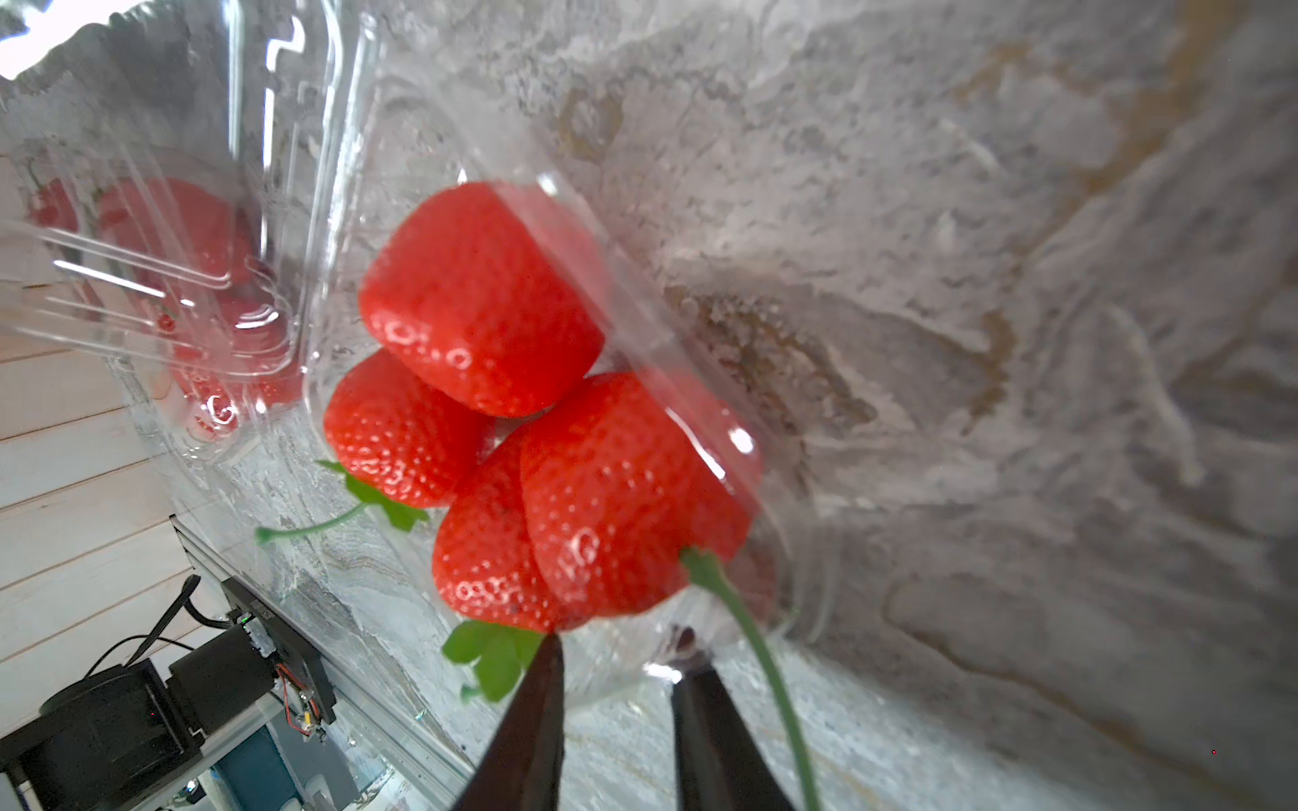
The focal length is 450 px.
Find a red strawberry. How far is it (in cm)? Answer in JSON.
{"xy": [407, 440], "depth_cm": 9.4}
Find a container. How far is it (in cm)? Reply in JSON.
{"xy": [430, 139], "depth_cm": 11.1}
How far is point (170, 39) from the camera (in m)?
0.170
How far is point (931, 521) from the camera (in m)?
0.075
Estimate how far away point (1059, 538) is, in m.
0.066
